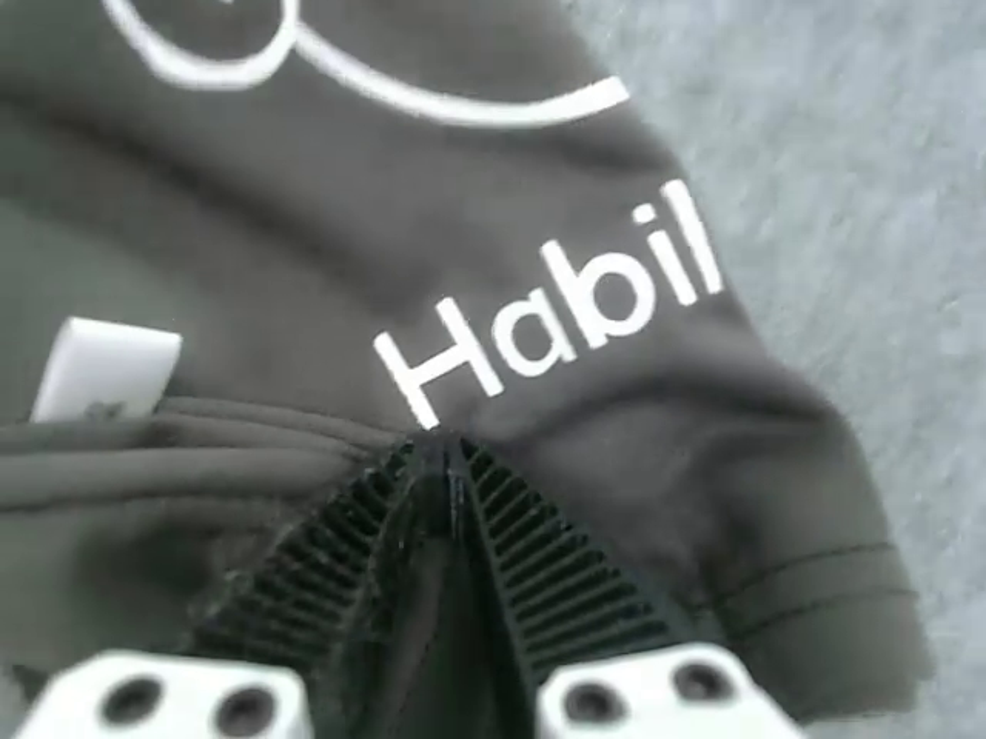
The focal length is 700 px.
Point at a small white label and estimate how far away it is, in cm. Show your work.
Pixel: (108, 370)
Endpoints: (99, 420), (116, 324)
Apparent size = √((116 - 99)² + (420 - 324)²) = 97 px
Physical size ≈ 1.7 cm
Distance from the camera = focal length × physical size / apparent size = 700 × 1.7 / 97 = 12.3 cm
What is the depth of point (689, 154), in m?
0.13
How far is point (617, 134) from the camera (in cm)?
12.7
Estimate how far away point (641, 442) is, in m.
0.14
